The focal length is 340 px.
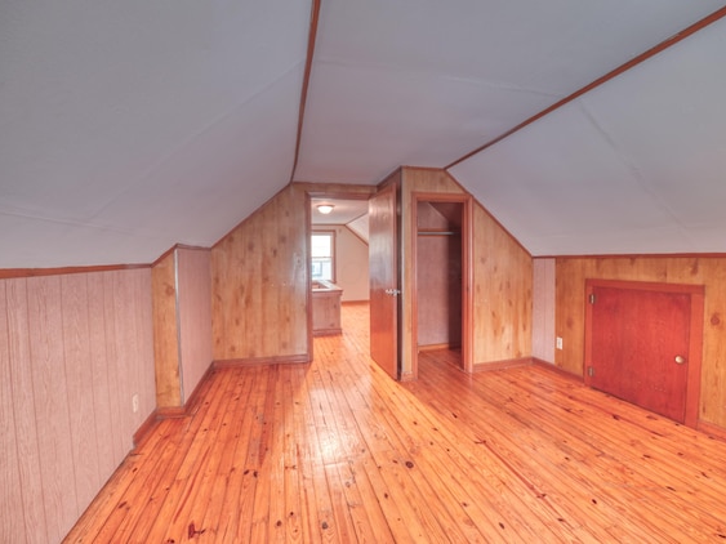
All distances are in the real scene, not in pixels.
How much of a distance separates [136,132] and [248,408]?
2.32m

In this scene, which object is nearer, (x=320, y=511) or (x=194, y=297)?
(x=320, y=511)

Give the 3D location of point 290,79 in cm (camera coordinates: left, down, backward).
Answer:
(32, -87, -156)

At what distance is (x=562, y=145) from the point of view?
2.15 metres

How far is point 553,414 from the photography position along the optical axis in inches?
101

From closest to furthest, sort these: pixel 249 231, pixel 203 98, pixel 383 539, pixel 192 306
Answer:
1. pixel 203 98
2. pixel 383 539
3. pixel 192 306
4. pixel 249 231

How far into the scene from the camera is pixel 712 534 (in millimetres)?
1423

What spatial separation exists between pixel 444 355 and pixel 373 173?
2372 millimetres

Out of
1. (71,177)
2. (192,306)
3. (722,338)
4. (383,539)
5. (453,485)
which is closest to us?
(71,177)

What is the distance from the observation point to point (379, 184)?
13.0ft

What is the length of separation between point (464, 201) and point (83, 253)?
9.92 feet

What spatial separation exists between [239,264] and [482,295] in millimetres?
2661

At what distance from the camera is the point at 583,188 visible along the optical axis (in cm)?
236

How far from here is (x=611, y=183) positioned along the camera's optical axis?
216cm

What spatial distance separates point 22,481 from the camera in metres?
1.27

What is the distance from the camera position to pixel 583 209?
8.38ft

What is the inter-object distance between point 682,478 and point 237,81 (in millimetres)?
2912

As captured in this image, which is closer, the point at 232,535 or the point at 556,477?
the point at 232,535

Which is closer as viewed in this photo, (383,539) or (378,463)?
(383,539)

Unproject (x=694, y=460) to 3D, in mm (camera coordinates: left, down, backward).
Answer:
(-1961, 1116, -1931)

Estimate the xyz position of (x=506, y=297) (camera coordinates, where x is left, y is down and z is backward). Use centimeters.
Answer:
(-156, 27, -363)

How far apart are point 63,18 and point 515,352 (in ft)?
13.2

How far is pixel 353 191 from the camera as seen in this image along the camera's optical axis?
4.00 m
